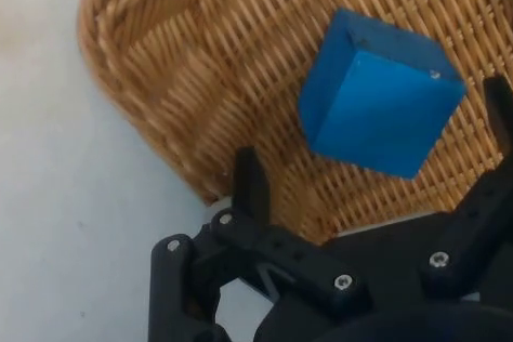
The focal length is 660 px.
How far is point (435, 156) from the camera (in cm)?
35.0
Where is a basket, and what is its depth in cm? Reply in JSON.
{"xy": [200, 38], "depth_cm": 30.0}
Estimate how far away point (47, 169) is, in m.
0.346
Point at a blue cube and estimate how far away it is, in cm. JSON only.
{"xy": [381, 93], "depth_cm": 26.2}
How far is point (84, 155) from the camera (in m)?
0.343
